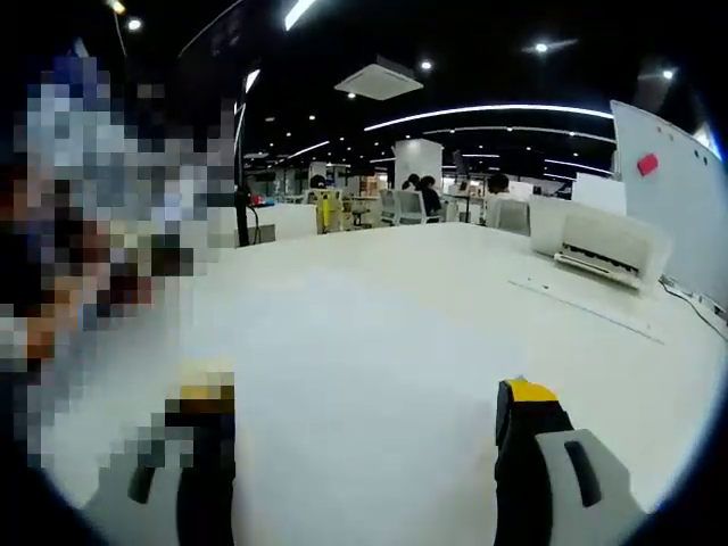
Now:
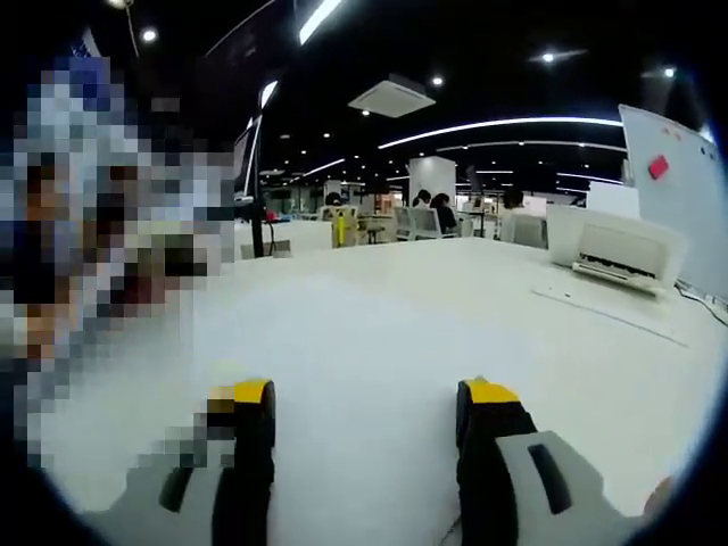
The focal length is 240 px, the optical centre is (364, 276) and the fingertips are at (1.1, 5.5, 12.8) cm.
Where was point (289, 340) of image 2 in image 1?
[277, 335]
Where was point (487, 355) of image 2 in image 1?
[472, 352]
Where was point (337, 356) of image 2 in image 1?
[322, 350]
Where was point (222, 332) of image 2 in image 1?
[212, 329]
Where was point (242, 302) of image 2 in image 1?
[231, 296]
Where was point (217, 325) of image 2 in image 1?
[208, 323]
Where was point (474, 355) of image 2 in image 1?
[460, 352]
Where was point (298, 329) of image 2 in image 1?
[285, 323]
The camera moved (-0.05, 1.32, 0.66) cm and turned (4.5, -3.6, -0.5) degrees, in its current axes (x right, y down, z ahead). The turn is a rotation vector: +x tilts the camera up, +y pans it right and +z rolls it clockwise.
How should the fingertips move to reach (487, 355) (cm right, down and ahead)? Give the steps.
Same point in image 1: (472, 352)
Lens distortion: too large to triangulate
Depth by eye ~ 15.0 cm
Right of the camera ~ 8.9 cm
Down from the camera ~ 5.7 cm
From the fingertips = (right, down, depth) - fingertips = (8.9, 5.7, 15.0) - (1.1, 5.5, 12.8) = (7.8, 0.2, 2.2) cm
Between the fingers? no
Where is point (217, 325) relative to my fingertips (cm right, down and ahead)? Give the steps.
Same point in image 1: (208, 323)
Lens distortion: noticeable, but triangulation still works here
Without the rotation = (208, 323) rotated by (-4.5, 3.6, 0.5) degrees = (226, 339)
Parallax in y = 339 - 325 = 14 px
Pixels from centre = 339 - 276 = 63 px
Depth = (focal length * move down - pixels from centre * move ahead) / parallax = (240 * 1.32 - 63 * 0.66) / 14 = (316.8 - 41.58) / 14 = 275.22 / 14 = 19.7 cm
Right of the camera ~ -14.3 cm
Down from the camera ~ 4.8 cm
From the fingertips = (right, down, depth) - fingertips = (-14.3, 4.8, 19.7) - (1.1, 5.5, 12.8) = (-15.4, -0.7, 6.9) cm
Between the fingers? no
